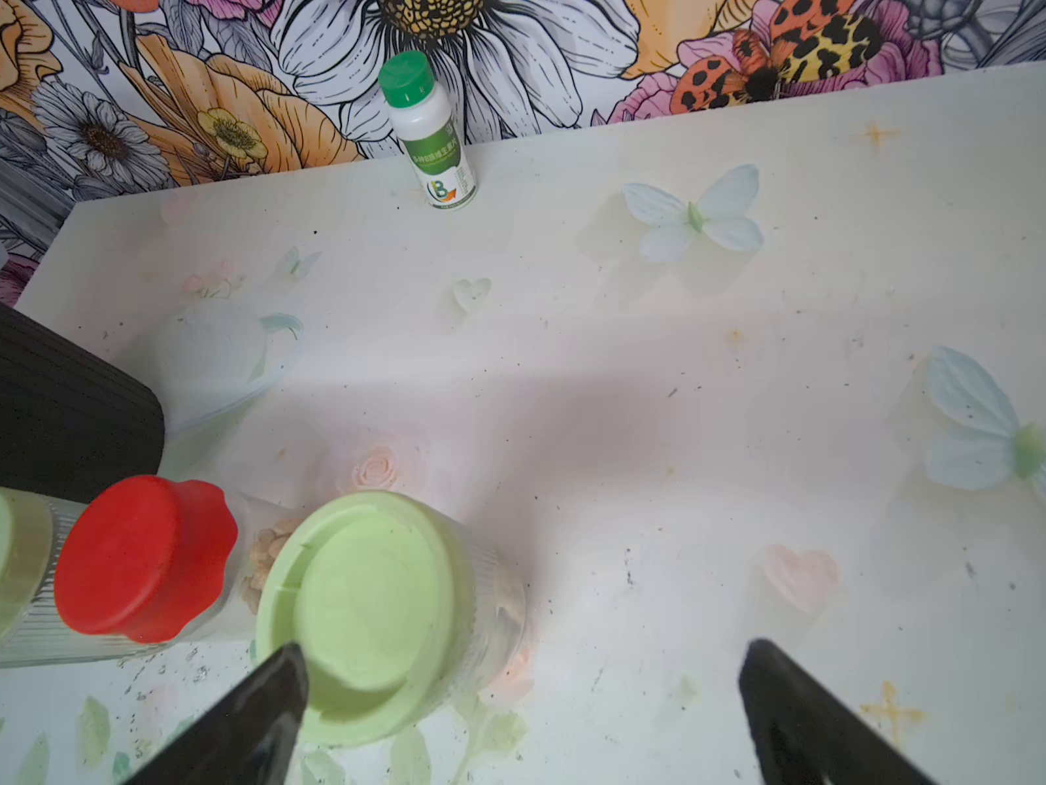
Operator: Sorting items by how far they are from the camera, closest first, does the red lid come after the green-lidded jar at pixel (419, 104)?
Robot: No
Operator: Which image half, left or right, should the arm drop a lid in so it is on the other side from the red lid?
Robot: Right
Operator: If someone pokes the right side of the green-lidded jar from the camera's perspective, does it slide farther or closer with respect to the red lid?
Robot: Closer
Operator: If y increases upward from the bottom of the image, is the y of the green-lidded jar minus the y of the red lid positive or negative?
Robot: Positive
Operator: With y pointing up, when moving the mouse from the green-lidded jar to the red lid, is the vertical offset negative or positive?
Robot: Negative
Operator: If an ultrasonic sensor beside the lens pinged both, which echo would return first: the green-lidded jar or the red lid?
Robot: The red lid
